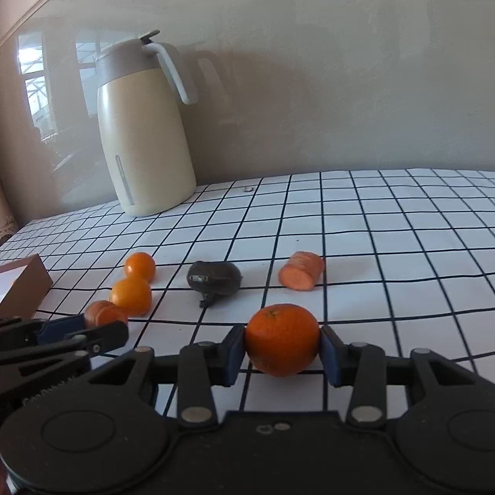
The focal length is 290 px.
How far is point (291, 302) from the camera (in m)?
0.218
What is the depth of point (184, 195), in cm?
41.8
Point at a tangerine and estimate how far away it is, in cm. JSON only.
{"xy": [282, 339], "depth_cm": 12.3}
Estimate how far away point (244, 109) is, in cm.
41.8
